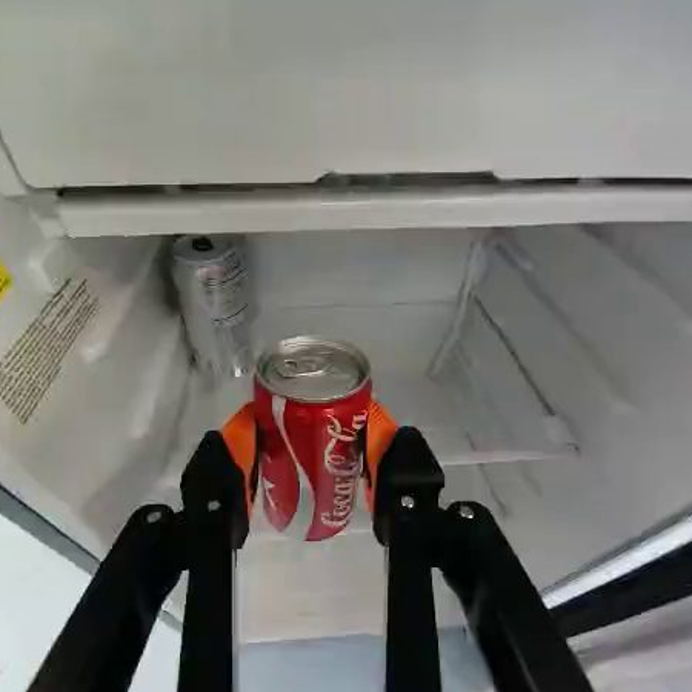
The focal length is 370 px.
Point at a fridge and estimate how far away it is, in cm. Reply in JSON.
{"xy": [377, 163], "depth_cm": 16.0}
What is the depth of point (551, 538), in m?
0.390
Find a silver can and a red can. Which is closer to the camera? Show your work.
Silver can: pixel (209, 262), depth ≈ 31.4 cm
Red can: pixel (312, 397), depth ≈ 16.3 cm
Comparison: 16.3 < 31.4
Answer: red can
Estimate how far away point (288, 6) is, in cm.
11.7
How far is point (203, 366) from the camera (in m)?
0.395
